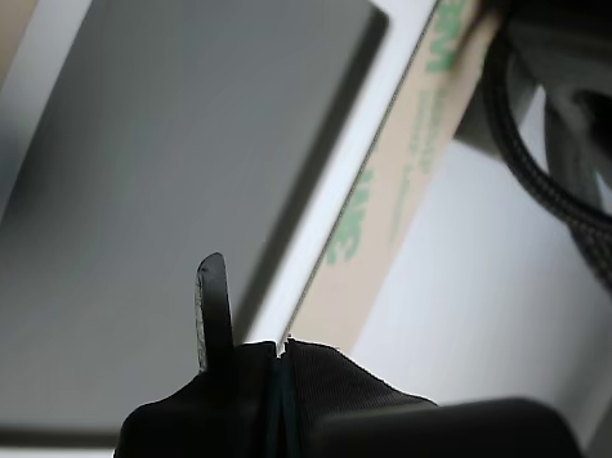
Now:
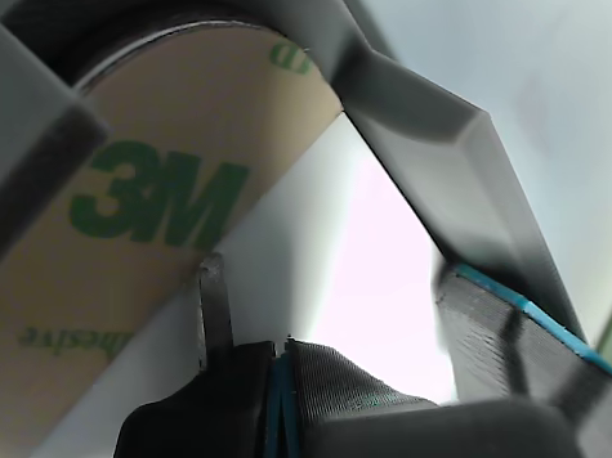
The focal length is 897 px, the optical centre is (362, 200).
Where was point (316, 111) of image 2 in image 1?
out of view
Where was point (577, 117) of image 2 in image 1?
out of view
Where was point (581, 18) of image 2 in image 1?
out of view
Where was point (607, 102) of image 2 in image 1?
out of view
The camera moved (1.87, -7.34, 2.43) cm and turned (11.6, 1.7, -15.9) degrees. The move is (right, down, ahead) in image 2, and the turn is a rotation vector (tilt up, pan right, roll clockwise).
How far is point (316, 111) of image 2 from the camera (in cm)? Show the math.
Same point in image 1: out of view, so can't triangulate
Estimated depth ≈ 11.1 cm
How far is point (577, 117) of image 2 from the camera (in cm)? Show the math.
Same point in image 1: out of view, so can't triangulate
Estimated depth ≈ 37.5 cm
